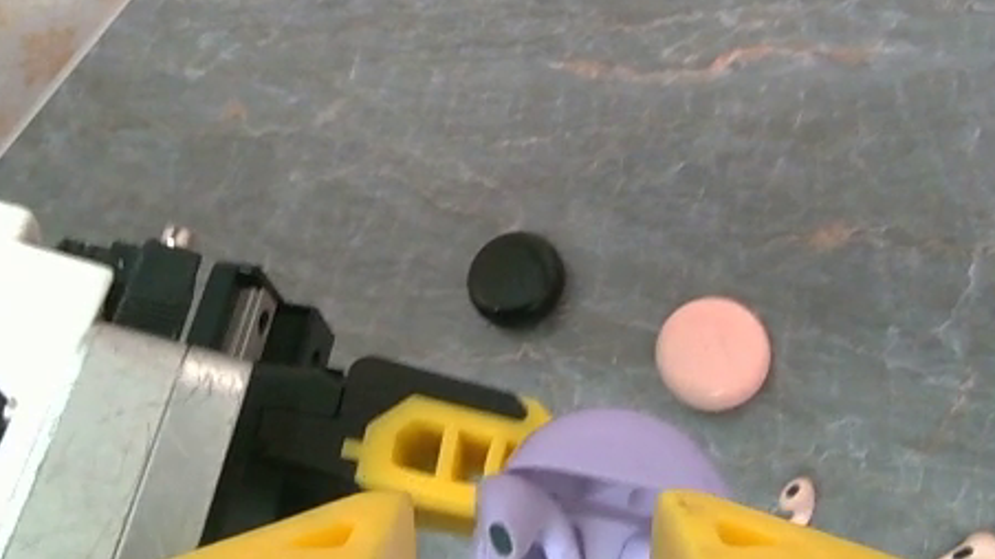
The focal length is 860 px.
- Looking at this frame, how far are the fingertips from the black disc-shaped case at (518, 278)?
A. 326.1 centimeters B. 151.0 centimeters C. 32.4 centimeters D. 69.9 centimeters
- C
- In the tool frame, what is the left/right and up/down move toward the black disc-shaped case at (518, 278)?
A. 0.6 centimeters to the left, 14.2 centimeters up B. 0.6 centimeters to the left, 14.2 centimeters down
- B
